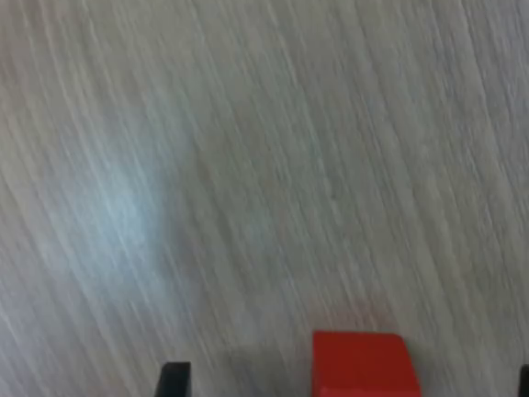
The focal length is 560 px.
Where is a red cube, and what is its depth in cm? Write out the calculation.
Pixel: (356, 366)
Edge pixels: (313, 366), (411, 366)
Apparent span = 411 - 313 = 98 px
Physical span ~ 2.6 cm
Depth = focal length * physical span / apparent span = 560 * 2.6 / 98 = 14.9 cm
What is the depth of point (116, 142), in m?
0.151
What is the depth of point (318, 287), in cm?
16.1
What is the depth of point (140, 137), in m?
0.151
